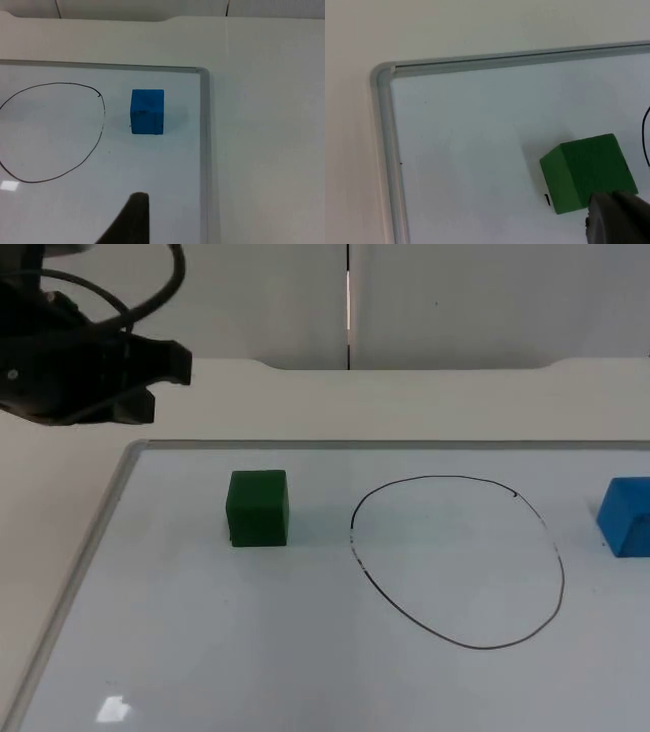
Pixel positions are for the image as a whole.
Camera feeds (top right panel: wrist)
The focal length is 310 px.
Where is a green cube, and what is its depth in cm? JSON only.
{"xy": [588, 172], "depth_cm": 23.5}
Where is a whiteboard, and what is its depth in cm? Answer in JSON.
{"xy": [468, 153], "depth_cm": 28.6}
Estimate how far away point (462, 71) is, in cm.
31.8
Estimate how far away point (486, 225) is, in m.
0.265
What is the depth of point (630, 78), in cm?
35.3
